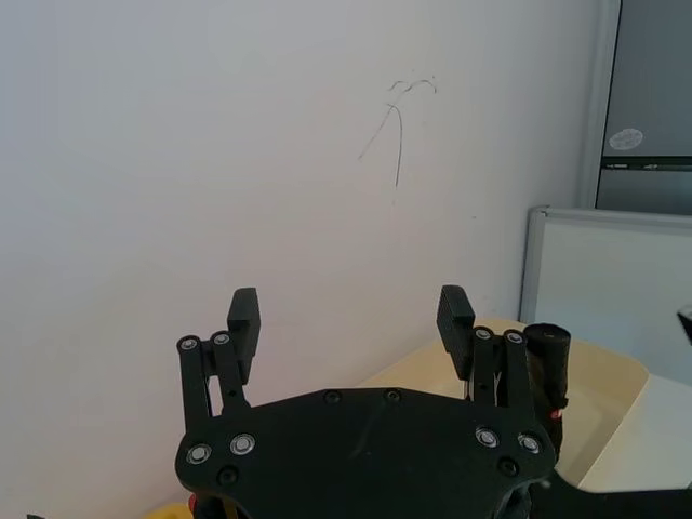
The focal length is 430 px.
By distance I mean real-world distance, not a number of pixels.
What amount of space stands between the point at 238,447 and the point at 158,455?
14.12 inches

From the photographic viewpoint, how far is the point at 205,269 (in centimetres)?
40.8

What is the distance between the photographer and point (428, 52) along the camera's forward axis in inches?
22.83

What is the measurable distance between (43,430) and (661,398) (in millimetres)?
750

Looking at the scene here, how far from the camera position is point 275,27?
408mm

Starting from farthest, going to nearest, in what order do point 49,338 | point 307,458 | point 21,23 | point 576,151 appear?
point 576,151 → point 49,338 → point 21,23 → point 307,458

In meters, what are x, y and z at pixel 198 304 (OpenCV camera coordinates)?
(-0.144, 0.049, 0.409)

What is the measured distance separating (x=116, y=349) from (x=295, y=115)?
0.28 metres

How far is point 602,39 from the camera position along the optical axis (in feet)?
3.32

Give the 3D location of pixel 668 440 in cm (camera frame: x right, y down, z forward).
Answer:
(39.8, 23.3, 52.3)

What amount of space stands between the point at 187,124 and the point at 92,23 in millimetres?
95

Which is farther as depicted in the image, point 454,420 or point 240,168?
point 240,168

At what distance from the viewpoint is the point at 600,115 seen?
3.461 feet

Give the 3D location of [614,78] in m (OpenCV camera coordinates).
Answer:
(0.655, -0.428, 1.035)

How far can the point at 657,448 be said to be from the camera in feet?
1.68

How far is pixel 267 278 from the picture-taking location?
0.46m

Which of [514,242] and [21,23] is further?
[514,242]

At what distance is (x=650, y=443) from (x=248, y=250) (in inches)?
21.12

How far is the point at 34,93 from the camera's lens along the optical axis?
0.29m

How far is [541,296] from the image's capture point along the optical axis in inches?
36.65

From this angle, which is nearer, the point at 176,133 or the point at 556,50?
the point at 176,133

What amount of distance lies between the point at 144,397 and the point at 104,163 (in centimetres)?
21.0

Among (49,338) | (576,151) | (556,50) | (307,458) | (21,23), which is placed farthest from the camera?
(576,151)
